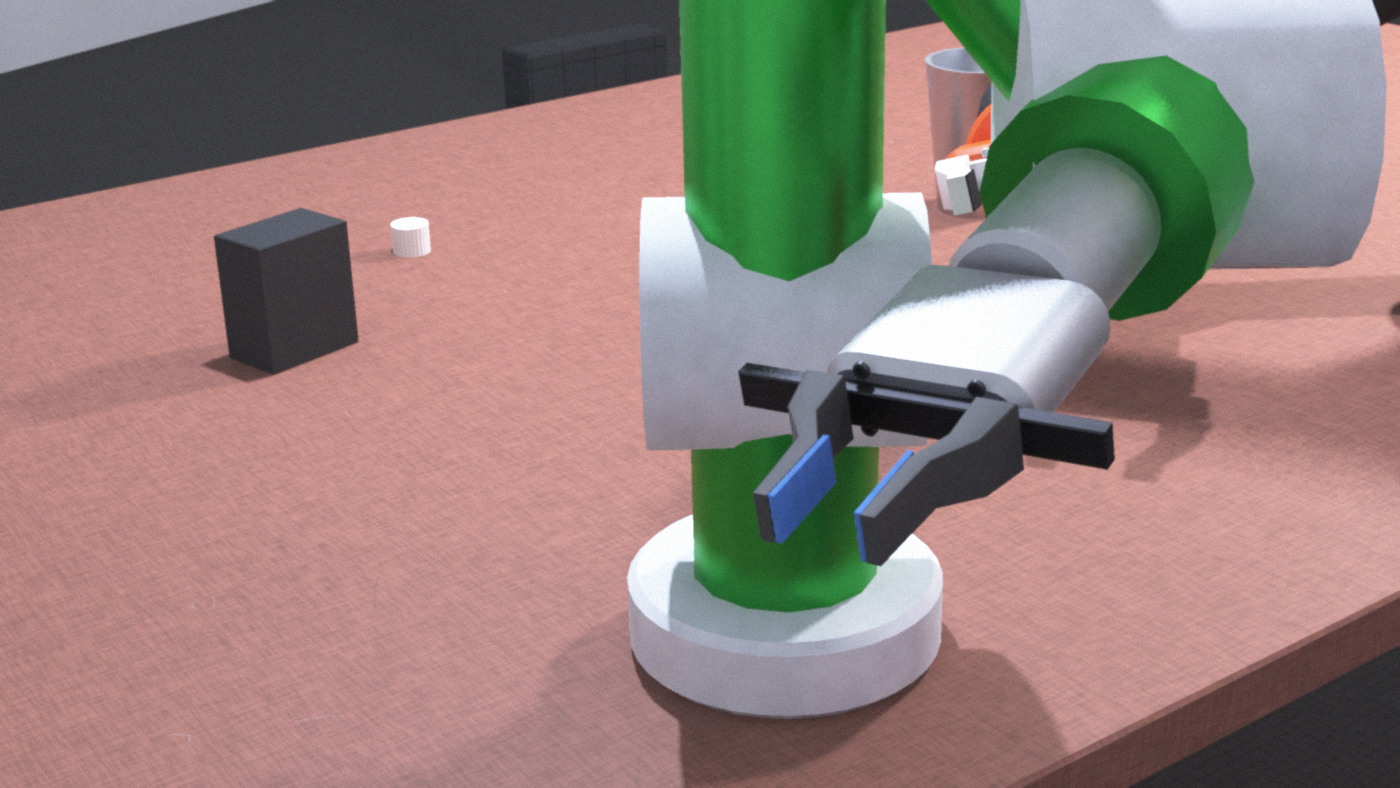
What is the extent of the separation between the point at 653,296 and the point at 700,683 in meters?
0.160

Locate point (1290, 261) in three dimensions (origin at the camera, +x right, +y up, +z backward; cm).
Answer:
(19.5, 4.4, -63.2)

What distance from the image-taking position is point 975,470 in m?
0.481

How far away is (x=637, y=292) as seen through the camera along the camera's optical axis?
120.5cm

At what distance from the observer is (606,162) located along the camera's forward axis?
1466 millimetres

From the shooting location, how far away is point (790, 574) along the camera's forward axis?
2.493 feet

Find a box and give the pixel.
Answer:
[286, 289]

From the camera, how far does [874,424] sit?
516 millimetres

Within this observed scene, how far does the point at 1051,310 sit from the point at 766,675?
272mm

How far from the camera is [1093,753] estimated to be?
73.8 centimetres

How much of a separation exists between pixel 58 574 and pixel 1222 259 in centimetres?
54.7

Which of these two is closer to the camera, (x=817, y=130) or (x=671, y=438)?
(x=817, y=130)

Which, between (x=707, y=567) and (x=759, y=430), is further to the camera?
(x=707, y=567)

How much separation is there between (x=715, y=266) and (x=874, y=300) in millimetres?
60

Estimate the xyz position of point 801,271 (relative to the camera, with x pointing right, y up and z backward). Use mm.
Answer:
(38, 46, -711)

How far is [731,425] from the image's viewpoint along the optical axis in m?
0.729

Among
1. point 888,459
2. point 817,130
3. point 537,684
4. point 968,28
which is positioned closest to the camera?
point 968,28

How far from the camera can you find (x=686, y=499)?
0.938 metres
